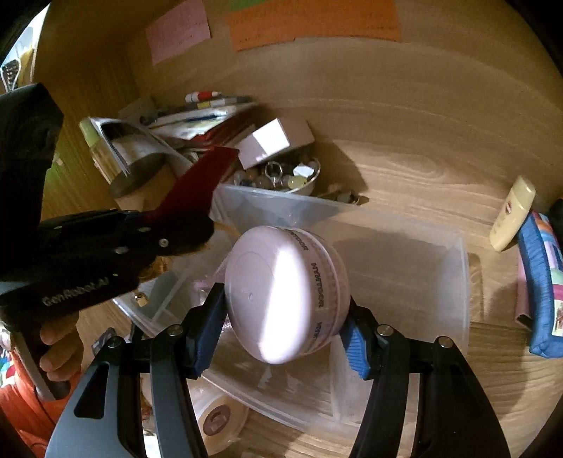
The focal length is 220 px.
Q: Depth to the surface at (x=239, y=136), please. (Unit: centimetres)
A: 24.6 centimetres, roughly.
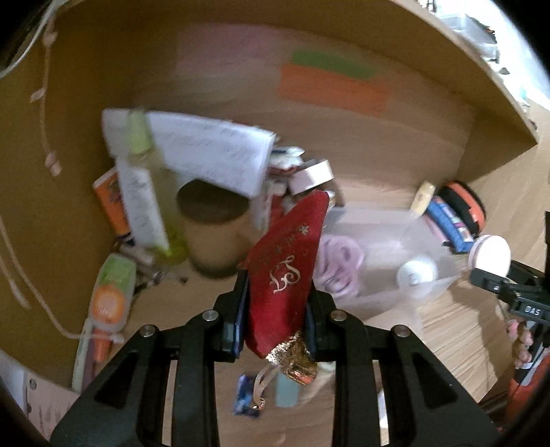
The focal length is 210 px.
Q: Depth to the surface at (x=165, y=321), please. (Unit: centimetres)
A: 20.9 centimetres, roughly.
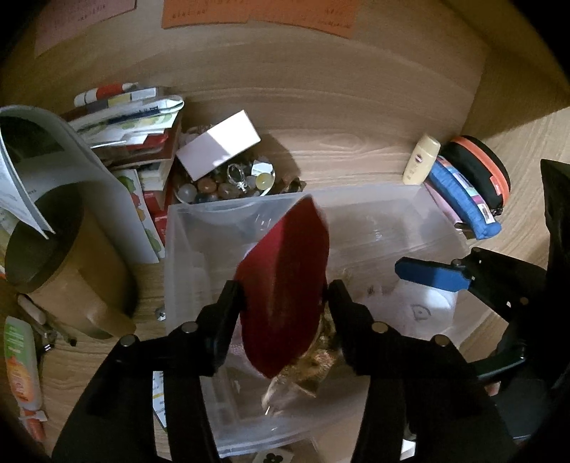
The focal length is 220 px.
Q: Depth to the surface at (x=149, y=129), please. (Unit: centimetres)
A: 10.8 centimetres, roughly.
